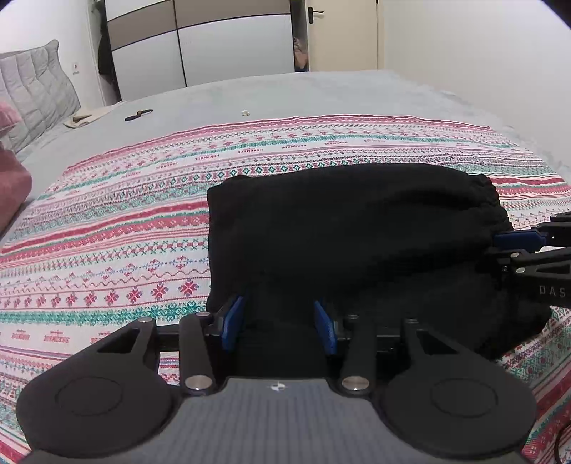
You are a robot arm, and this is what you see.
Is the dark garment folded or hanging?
Folded
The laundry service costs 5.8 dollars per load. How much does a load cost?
A load costs 5.8 dollars.
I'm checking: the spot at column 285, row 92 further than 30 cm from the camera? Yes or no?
yes
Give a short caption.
Robot gripper over dark clothing on a patterned blanket
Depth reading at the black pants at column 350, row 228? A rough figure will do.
roughly 19 cm
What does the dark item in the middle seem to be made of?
It seems to be made of fabric.
